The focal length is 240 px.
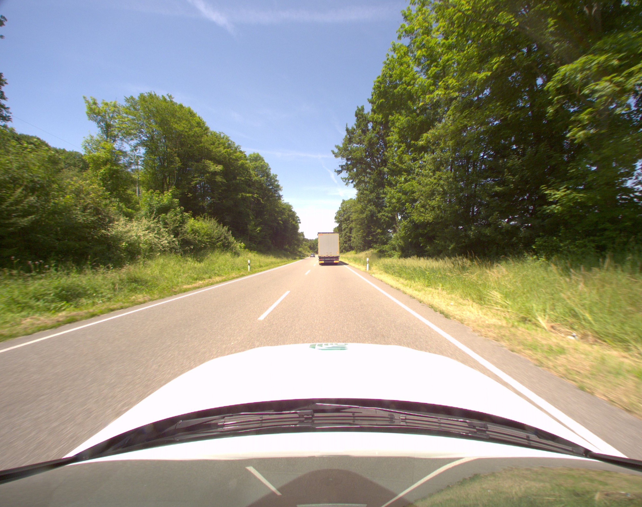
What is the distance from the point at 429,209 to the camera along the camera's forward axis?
14649 millimetres

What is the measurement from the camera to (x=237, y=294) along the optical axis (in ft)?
29.8

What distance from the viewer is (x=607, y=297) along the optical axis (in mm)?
5165

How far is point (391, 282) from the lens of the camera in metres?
11.4

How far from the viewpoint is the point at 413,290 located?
891cm

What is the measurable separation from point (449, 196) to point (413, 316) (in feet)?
30.0

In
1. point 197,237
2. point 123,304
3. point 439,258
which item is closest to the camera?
point 123,304

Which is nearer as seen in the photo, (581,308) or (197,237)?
(581,308)

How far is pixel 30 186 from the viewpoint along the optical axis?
977 cm

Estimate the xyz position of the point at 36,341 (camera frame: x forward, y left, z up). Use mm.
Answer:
(4361, 5256, -1596)

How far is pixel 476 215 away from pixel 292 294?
34.9ft

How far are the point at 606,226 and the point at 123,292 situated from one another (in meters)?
17.4

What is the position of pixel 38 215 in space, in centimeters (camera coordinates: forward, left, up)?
(994, 1190, 147)

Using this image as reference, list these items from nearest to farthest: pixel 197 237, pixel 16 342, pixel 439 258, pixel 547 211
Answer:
1. pixel 16 342
2. pixel 547 211
3. pixel 439 258
4. pixel 197 237

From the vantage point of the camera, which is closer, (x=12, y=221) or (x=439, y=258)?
(x=12, y=221)

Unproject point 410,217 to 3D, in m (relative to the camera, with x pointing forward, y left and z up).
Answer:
(18.74, -6.62, 2.67)

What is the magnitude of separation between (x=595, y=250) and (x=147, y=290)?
17.4m

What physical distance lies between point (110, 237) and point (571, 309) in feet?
68.8

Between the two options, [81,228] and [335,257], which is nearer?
[81,228]

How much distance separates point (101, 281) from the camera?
984cm

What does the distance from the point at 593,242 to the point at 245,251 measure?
38295 millimetres

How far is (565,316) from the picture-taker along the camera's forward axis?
18.2 ft

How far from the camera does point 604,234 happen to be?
25.6 ft
